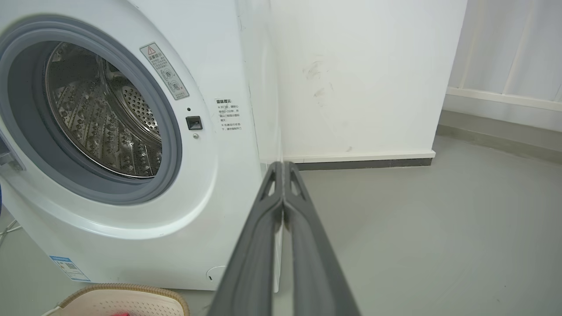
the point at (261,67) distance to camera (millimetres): 415
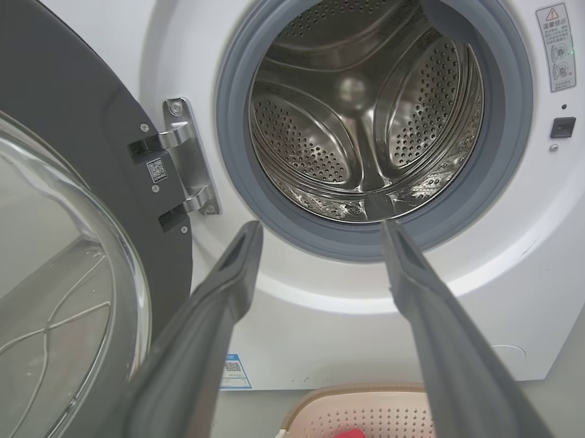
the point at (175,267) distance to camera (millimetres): 345
